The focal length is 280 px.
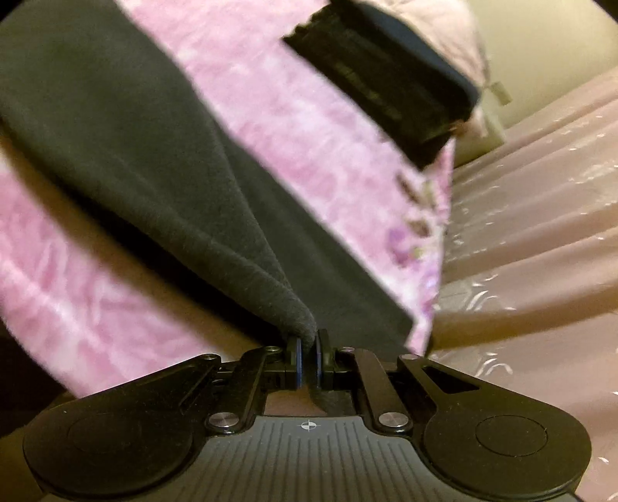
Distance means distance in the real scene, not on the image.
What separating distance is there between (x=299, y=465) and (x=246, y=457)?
0.034 ft

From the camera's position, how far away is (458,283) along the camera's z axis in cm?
91.2

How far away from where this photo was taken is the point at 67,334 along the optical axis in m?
0.147

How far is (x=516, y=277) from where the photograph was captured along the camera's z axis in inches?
28.79

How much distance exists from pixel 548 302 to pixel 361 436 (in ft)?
2.865

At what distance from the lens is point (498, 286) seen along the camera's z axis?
776 mm

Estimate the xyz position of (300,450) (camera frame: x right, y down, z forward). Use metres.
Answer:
(-0.001, 0.036, 0.050)

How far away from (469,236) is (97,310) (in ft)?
4.462

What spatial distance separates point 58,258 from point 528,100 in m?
2.238

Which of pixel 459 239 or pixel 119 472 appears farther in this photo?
pixel 459 239

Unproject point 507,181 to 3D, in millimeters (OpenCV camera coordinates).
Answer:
(964, -418, 1104)

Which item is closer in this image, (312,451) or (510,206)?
(312,451)

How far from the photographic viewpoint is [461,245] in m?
1.196

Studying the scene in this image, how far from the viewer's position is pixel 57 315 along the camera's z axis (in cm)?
14.7

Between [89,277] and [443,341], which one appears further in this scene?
[443,341]

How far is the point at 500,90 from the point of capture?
1.336m

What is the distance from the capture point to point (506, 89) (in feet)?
4.267

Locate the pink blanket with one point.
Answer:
(309,128)
